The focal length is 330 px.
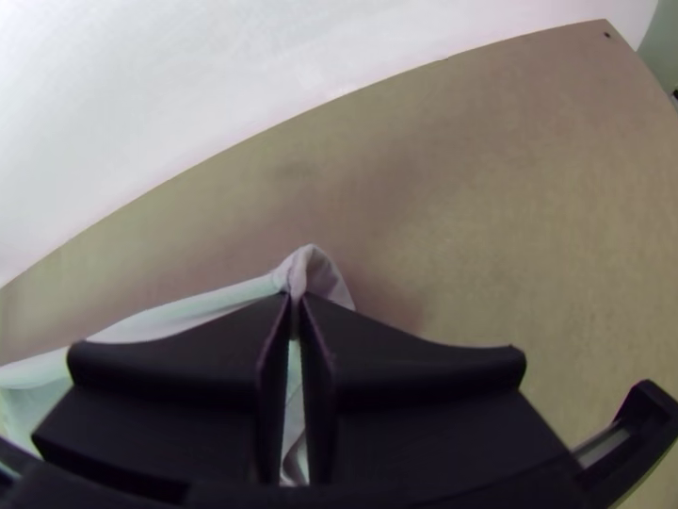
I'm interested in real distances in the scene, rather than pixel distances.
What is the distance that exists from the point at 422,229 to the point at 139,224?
8.27 inches

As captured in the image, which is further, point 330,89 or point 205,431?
point 330,89

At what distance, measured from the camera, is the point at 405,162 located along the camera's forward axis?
177 mm

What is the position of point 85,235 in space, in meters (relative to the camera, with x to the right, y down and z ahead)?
(-0.243, -0.011, 0.243)

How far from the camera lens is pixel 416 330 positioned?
161 millimetres

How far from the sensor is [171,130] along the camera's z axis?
0.206 meters

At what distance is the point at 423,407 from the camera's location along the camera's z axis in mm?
43

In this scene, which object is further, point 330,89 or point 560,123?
point 330,89

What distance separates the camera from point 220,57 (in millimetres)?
166

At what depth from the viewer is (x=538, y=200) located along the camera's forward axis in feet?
0.505

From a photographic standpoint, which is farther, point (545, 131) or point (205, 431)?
point (545, 131)

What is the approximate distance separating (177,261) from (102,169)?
0.114 m

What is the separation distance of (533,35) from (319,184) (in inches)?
7.84

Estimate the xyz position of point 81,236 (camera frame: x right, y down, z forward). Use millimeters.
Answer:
(-251, -10, 244)

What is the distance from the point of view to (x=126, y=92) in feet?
0.522

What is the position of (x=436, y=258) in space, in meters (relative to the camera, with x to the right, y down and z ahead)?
(0.051, 0.003, 0.165)

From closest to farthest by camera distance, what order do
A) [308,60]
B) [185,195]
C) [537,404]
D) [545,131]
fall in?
[537,404] < [545,131] < [308,60] < [185,195]

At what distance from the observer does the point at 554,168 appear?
15.3 centimetres

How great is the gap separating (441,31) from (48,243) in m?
0.447

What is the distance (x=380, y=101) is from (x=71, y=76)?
203mm

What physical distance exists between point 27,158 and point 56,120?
5.7 cm

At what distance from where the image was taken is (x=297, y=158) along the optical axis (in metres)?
0.196

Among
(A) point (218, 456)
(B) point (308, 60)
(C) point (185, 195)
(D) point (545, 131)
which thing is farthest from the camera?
(C) point (185, 195)
